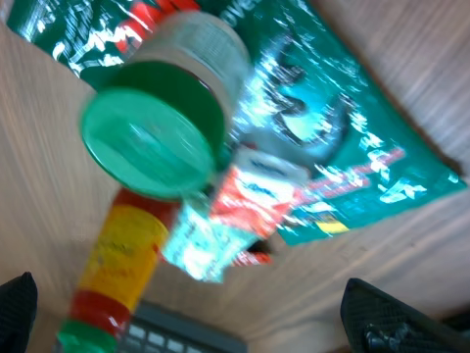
Which thirds line could the bottle at pixel x=123, y=260 reach without crossing the centre of the frame: left or right? Answer in JSON.
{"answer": "left"}
If the arms must not cross, with one working from the image's left and the other from its right, which object goes to the left arm, the bottle at pixel x=123, y=260 or the teal packet at pixel x=316, y=117? Answer in JSON.
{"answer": "the bottle"}
Starting from the centre of the picture, which direction leads away from the teal packet at pixel x=316, y=117, right or left? Answer in JSON.
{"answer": "left"}
